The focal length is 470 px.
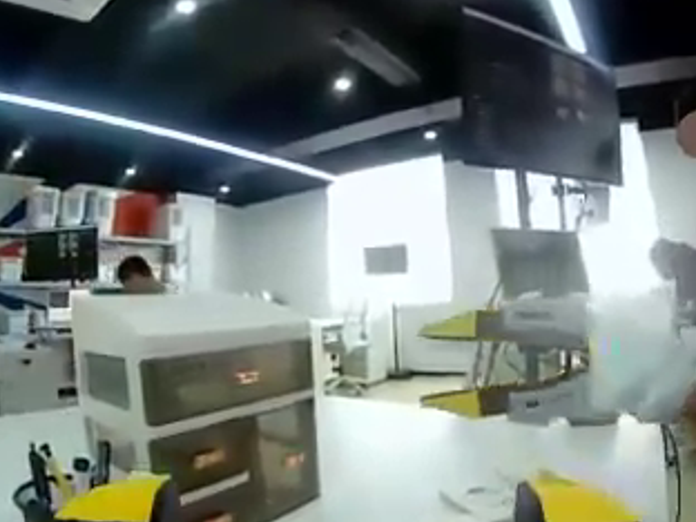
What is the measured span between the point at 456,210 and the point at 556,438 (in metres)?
4.747

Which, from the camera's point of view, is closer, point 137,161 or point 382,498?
point 382,498

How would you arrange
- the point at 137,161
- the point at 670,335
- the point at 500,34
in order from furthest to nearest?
1. the point at 137,161
2. the point at 500,34
3. the point at 670,335

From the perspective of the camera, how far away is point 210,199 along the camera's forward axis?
6.048 meters

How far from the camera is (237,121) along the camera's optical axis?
4.687m

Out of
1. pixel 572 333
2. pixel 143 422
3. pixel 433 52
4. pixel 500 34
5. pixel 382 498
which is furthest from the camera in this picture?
pixel 433 52

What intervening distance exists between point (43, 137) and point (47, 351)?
9.024 ft

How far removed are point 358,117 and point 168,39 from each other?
7.568ft

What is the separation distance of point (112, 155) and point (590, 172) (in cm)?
513.5

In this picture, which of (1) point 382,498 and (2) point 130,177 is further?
(2) point 130,177

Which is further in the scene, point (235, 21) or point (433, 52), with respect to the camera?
point (433, 52)

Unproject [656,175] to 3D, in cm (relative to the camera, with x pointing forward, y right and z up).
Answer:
(389.5, 306.4, 85.0)

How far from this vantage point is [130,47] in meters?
3.020

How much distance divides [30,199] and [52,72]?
180.9 cm

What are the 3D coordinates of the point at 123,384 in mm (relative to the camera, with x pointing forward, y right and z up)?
(373, -198, -109)

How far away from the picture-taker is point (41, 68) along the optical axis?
2.927 metres

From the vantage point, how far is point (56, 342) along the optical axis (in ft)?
8.431

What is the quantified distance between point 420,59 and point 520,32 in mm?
2991

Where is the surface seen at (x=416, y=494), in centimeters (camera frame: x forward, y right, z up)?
(52.7, 8.4, -28.7)

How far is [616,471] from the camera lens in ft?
1.616

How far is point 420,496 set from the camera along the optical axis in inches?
20.37

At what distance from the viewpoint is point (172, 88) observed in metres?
3.792

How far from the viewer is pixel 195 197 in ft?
19.525
